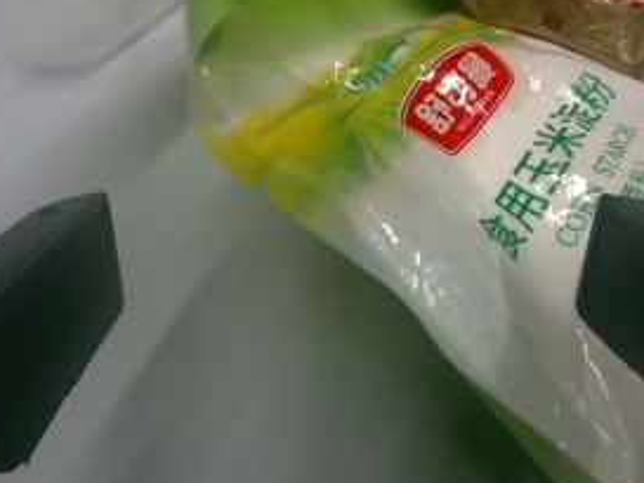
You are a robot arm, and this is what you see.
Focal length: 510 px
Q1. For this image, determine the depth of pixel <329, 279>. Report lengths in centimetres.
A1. 13.3 centimetres

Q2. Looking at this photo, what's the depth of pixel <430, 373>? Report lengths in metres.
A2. 0.127 metres

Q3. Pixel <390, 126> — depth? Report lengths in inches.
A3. 4.7 inches

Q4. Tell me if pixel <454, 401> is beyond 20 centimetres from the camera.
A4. No

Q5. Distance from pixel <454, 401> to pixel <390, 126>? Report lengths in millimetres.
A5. 68 millimetres

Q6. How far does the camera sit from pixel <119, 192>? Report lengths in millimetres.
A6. 132 millimetres

